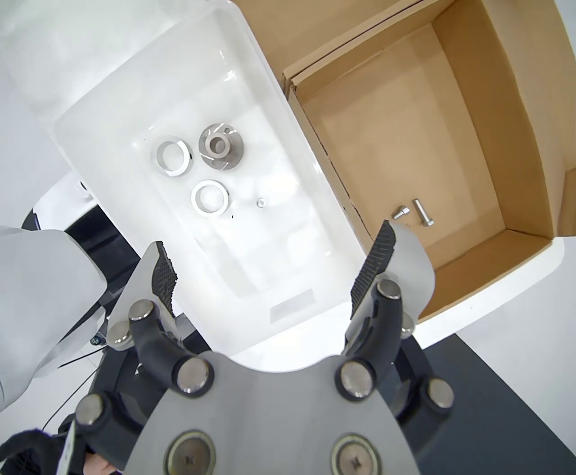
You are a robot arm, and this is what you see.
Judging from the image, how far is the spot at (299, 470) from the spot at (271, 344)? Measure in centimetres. The 3D distance between the spot at (299, 470) and the spot at (271, 344) comes to 35.5 cm.
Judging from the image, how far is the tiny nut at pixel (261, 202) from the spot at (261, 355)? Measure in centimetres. The 3D distance between the tiny nut at pixel (261, 202) and the spot at (261, 355) comes to 26.8 cm.
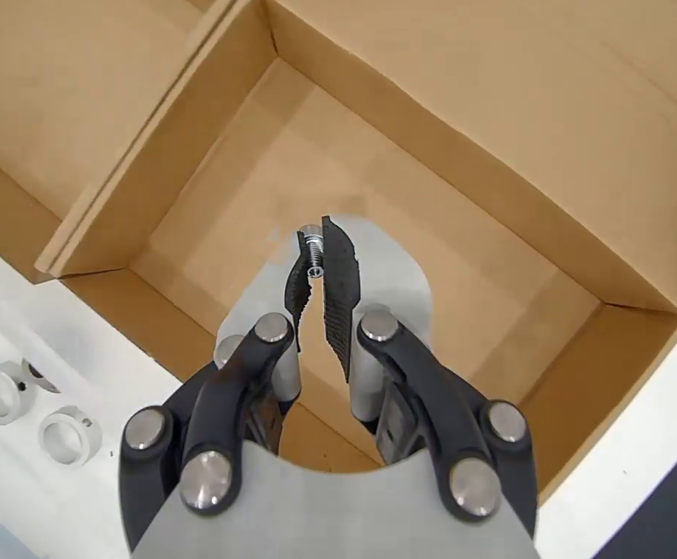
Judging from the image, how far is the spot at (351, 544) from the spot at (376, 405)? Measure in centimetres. The 3D distance between the spot at (351, 544) and the spot at (376, 405) comes to 3.8 cm.
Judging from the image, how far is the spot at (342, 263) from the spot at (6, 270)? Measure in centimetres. The 3D distance between the spot at (342, 263) and the spot at (6, 270) comes to 32.7 cm.
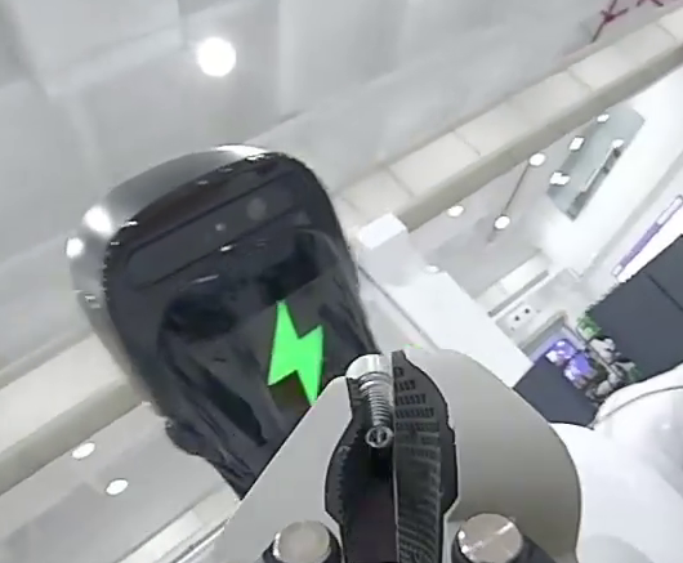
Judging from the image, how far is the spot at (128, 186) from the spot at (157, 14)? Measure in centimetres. The 3D distance between the spot at (128, 186) and the spot at (157, 14) comes to 362.4 cm.
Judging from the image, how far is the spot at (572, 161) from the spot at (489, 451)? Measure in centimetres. The 3D distance between the spot at (572, 161) and the spot at (489, 451) comes to 718.8 cm.
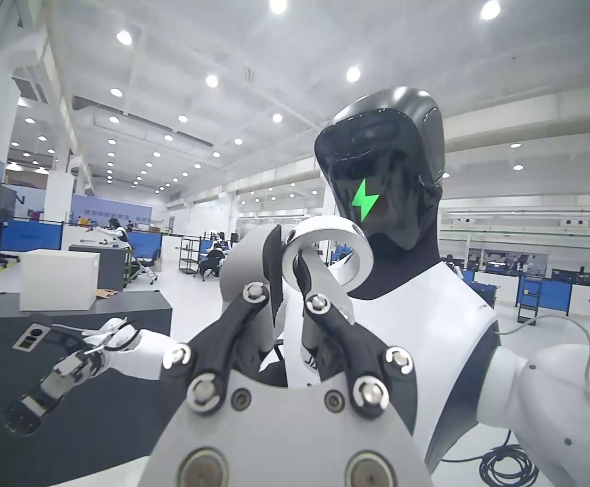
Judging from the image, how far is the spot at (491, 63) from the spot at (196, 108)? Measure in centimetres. The 3D distance between the spot at (491, 63) and the spot at (196, 108) comes to 603.4 cm.
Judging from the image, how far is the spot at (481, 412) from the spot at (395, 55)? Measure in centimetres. The 3D distance between the spot at (481, 412) and the spot at (395, 55) comes to 501.3 cm.
